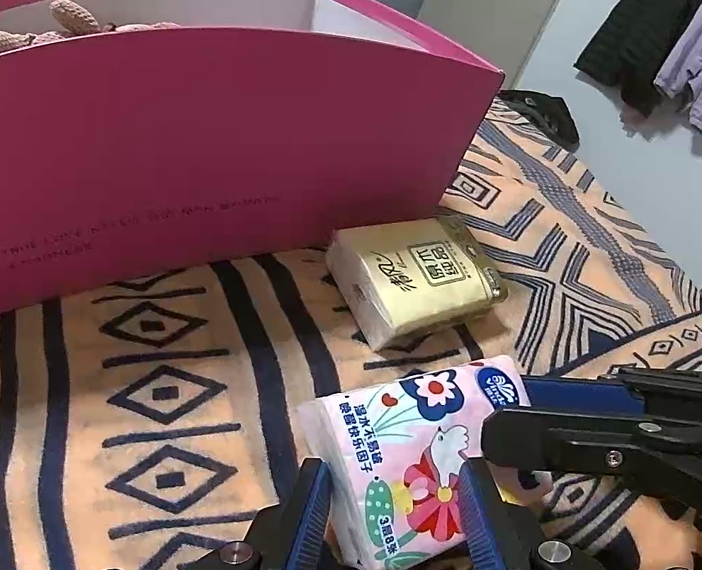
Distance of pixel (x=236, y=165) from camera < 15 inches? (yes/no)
Yes
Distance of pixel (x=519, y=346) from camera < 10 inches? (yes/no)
Yes
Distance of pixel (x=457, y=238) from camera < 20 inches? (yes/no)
Yes
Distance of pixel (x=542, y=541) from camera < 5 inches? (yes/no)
Yes
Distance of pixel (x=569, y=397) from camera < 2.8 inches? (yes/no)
No
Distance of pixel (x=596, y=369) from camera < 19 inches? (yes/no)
Yes
